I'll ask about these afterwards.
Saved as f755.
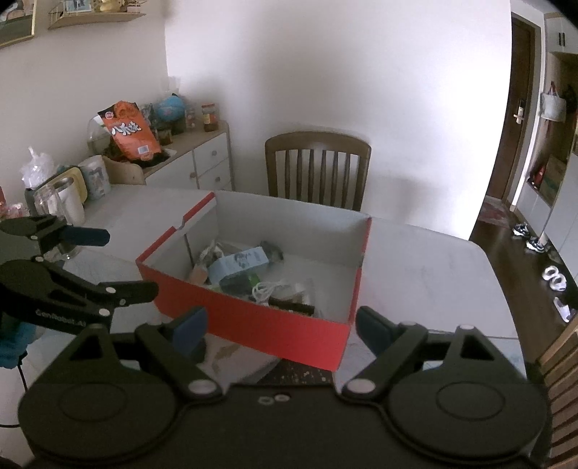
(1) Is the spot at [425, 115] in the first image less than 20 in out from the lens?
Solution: no
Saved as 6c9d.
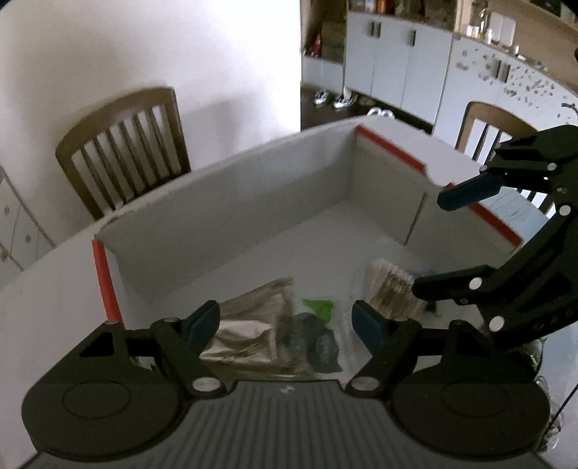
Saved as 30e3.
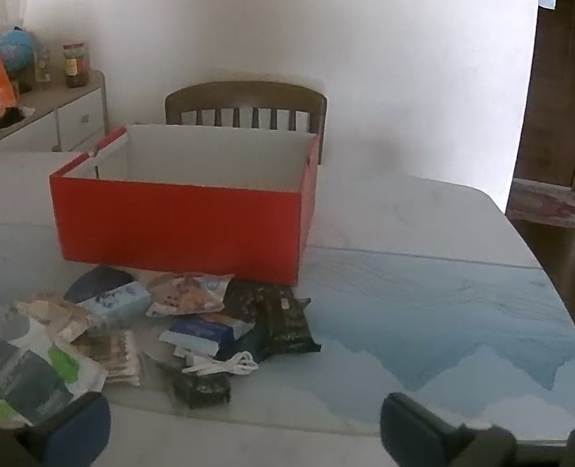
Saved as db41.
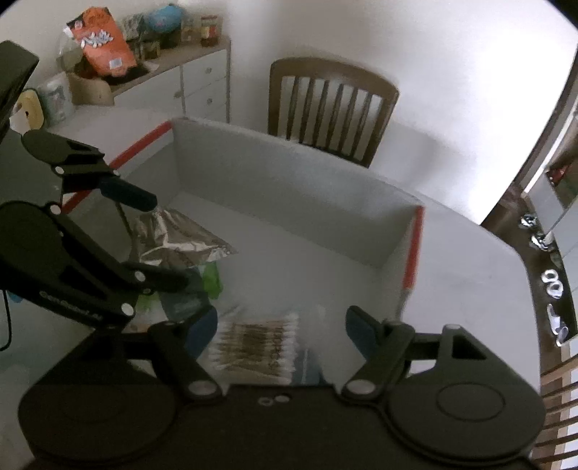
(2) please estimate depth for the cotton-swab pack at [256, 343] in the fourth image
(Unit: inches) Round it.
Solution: approx. 8 in
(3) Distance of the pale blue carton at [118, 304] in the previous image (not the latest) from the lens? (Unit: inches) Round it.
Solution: approx. 17 in
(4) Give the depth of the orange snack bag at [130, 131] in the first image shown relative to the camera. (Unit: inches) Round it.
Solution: approx. 28 in
